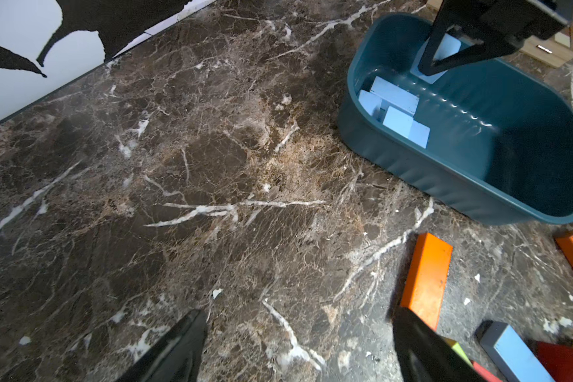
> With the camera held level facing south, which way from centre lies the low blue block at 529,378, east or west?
west
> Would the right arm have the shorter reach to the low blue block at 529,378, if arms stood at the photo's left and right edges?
yes
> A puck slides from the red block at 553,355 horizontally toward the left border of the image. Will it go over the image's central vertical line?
yes
